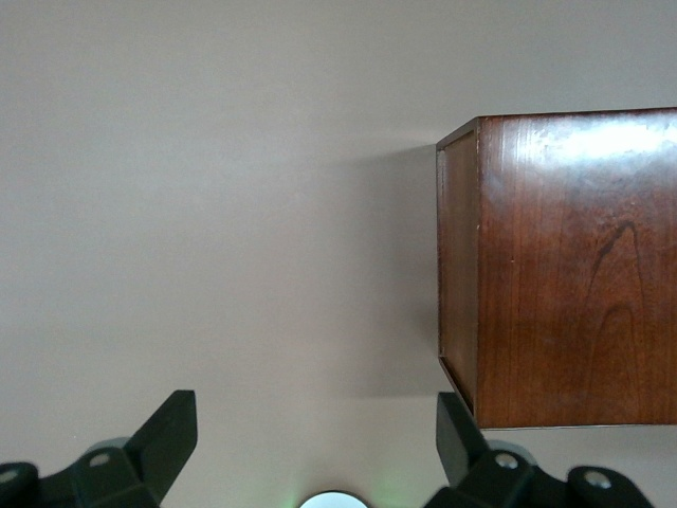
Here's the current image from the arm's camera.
Q1. left or right to line up w/ the block at x=557, y=203? Use a full sentence.
A1. To line up with the block at x=557, y=203, the gripper must shift right.

Q2. Which direction along the image's vertical axis must the gripper shift to point at the block at x=557, y=203? Use a full sentence.
A2. To aim directly at the block at x=557, y=203, the end effector must shift, in its own camera frame, up.

Q3. How far does the arm still need to advance before the fingertips are even with the block at x=557, y=203? Use a full sentence.
A3. Measured along the approach axis, the fingertips are short of the block at x=557, y=203 by 10.6 inches.

